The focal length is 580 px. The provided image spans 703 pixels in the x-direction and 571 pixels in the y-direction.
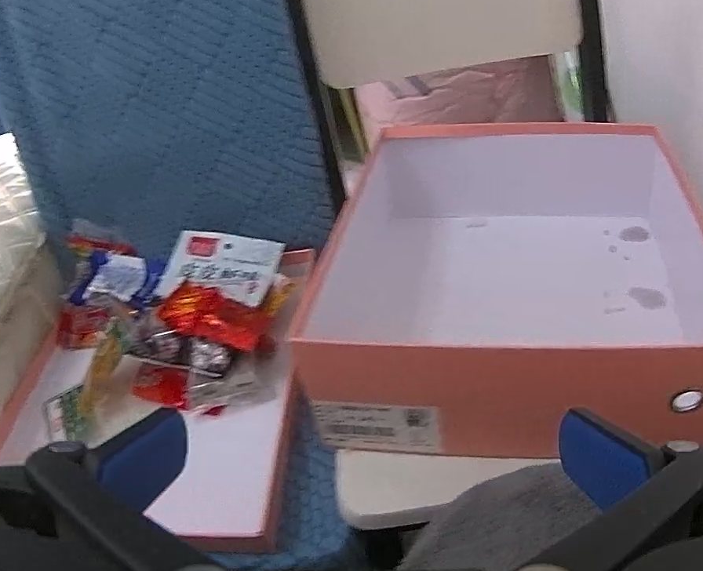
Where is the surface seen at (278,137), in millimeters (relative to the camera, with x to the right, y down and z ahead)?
(-76, -153, 578)

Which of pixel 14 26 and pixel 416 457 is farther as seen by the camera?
pixel 14 26

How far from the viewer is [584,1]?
52.3 centimetres

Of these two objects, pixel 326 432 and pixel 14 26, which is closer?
pixel 326 432

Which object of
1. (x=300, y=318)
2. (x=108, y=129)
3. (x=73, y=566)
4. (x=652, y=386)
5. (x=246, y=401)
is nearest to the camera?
(x=73, y=566)

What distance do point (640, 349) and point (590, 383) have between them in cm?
3.9

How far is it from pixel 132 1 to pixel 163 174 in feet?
0.644

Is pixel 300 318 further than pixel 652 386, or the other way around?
pixel 300 318

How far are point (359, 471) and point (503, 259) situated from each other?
282 mm

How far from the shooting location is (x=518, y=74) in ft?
3.595

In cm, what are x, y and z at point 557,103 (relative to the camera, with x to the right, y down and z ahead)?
(44.5, -39.1, 114.1)

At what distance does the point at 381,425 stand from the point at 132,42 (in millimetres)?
450

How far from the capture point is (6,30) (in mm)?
513

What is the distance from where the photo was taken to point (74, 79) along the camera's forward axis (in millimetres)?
548

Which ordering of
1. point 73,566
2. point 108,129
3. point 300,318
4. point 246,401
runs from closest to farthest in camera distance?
1. point 73,566
2. point 300,318
3. point 246,401
4. point 108,129

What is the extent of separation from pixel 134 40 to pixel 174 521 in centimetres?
46.2

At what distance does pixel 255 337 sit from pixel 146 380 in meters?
0.135

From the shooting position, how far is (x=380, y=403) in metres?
0.377

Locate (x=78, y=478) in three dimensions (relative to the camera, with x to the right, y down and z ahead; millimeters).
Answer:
(-40, 28, 74)

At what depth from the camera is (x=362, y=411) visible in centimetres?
38.8

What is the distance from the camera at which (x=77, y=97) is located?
560mm

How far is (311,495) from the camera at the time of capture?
1.345ft

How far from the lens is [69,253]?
65.5 cm
